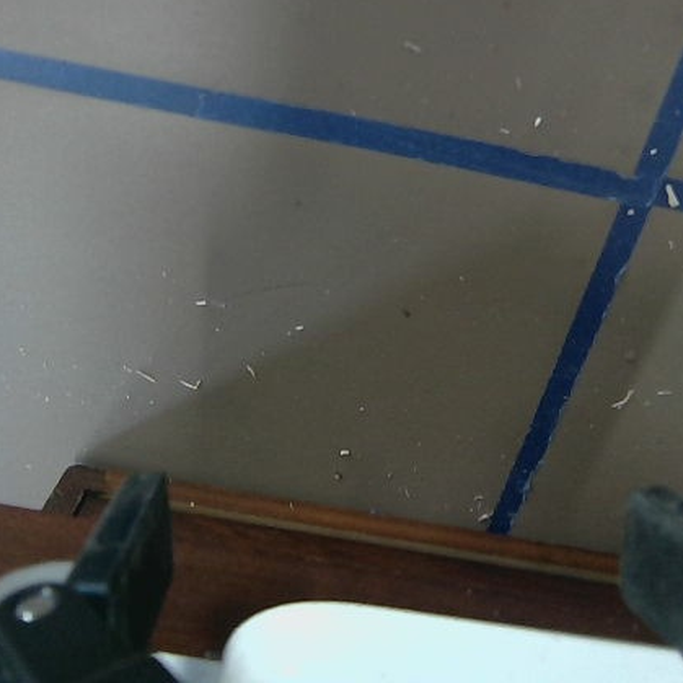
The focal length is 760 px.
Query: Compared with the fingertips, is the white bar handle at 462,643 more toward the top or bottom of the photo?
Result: Bottom
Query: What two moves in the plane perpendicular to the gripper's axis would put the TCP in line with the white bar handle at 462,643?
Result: Right 0.016 m, then down 0.047 m
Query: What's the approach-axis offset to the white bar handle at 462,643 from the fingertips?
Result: Approximately 0.010 m
